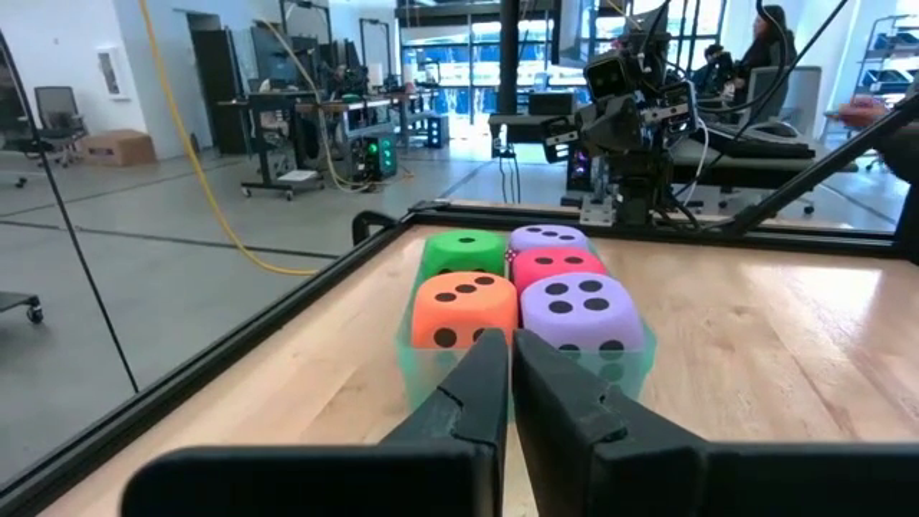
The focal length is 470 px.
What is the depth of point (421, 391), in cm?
35.5
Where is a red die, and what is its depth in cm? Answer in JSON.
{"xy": [540, 263], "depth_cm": 42.5}
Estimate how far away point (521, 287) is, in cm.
40.1
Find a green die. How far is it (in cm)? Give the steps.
Pixel: (461, 250)
Edge pixels: (424, 255), (505, 251)
Span in pixels = √((505 − 424)² + (255 − 251)²) = 81 px
Physical span ≈ 8.0 cm
Distance from the camera = focal length × physical span / span in pixels = 470 × 8.0 / 81 = 46.4 cm
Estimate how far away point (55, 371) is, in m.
1.888
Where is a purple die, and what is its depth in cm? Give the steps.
Pixel: (579, 310)
Edge pixels: (521, 312), (636, 312)
Span in pixels = 636 − 521 = 115 px
Physical span ≈ 8.0 cm
Distance from the camera = focal length × physical span / span in pixels = 470 × 8.0 / 115 = 32.7 cm
